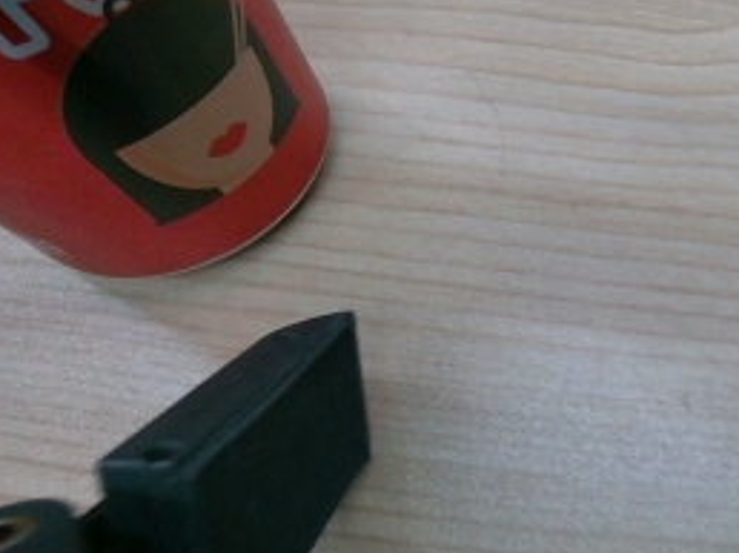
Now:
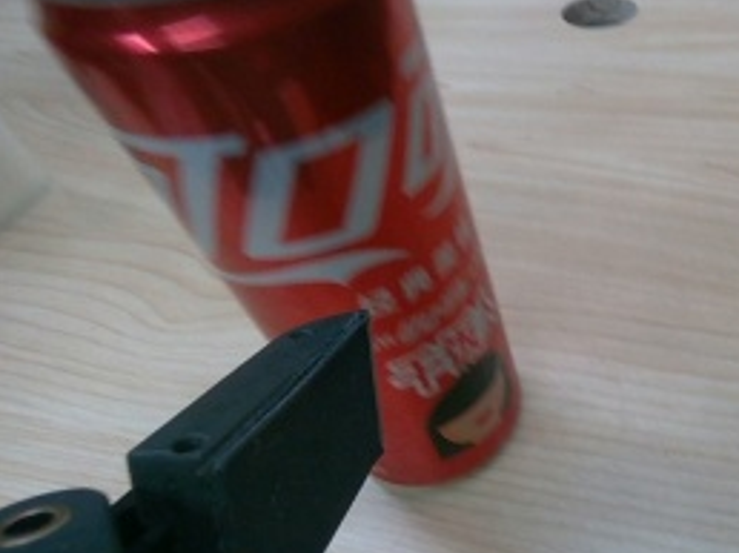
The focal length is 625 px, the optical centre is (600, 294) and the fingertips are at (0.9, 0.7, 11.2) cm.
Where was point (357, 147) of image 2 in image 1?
out of view
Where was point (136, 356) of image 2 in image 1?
out of view
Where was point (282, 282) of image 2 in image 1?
out of view
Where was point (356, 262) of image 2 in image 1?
out of view
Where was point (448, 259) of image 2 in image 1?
out of view
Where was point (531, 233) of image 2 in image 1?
out of view
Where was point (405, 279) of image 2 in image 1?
out of view
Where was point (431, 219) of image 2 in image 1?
out of view
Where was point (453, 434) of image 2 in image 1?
[161, 167]
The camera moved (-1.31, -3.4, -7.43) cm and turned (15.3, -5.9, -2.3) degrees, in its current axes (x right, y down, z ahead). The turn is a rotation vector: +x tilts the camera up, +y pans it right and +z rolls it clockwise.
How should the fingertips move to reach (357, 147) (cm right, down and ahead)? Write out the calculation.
Same point in image 1: out of view, so can't triangulate
Estimated depth: about 10.8 cm
Right of the camera = (x - centre x) * depth / focal length = (357 - 600) * 10.8 / 625 = -4.2 cm
Down from the camera = (y - centre y) * depth / focal length = (147 - 294) * 10.8 / 625 = -2.5 cm
From the fingertips = (right, down, depth) - fingertips = (-4.2, -2.5, 10.8) - (0.9, 0.7, 11.2) = (-5.1, -3.2, -0.4) cm
Would the fingertips close on that exact spot? no
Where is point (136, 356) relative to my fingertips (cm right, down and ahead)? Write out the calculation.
Same point in image 1: out of view, so can't triangulate
Estimated depth: about 23.4 cm
Right of the camera: about -17.6 cm
Down from the camera: about 2.4 cm
From the fingertips = (right, down, depth) - fingertips = (-17.6, 2.4, 23.4) - (0.9, 0.7, 11.2) = (-18.5, 1.7, 12.2) cm
Would the fingertips close on that exact spot? no
